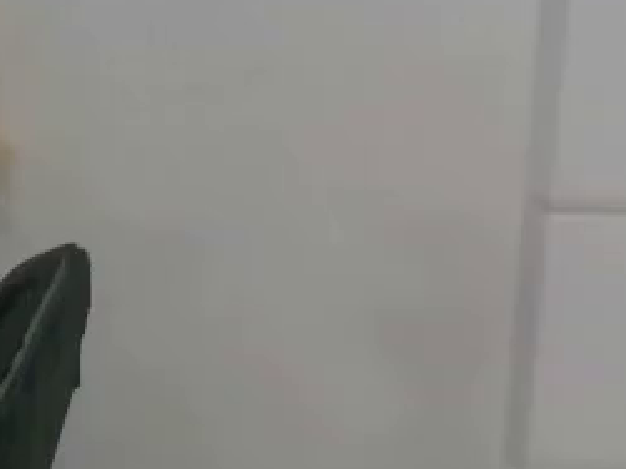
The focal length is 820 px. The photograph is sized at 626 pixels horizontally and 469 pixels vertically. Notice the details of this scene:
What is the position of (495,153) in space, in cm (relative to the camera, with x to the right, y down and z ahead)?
(13.7, -6.0, 61.5)

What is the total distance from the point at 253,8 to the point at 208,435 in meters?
0.432

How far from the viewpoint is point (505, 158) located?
615mm

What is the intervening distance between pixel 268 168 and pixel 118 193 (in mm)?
132

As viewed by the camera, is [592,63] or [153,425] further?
[153,425]

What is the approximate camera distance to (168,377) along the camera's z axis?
30.97 inches

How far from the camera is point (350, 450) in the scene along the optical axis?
79.5 centimetres

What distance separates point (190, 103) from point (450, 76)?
0.650ft

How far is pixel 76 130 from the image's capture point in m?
0.665

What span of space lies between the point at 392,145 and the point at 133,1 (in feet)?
0.709

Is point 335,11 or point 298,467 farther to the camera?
point 298,467

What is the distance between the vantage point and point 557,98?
588mm

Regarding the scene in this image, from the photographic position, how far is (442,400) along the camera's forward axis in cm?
74.0

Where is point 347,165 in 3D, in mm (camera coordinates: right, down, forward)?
(28, -53, 642)

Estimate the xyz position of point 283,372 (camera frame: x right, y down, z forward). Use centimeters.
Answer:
(-2.8, 13.0, 76.1)

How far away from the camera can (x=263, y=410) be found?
78.9cm

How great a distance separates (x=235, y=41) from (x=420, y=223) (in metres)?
0.199

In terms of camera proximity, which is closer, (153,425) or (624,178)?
(624,178)

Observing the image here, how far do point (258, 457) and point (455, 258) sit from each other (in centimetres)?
31.4

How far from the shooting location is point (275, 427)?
799 mm

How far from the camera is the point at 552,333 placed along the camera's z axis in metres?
0.684
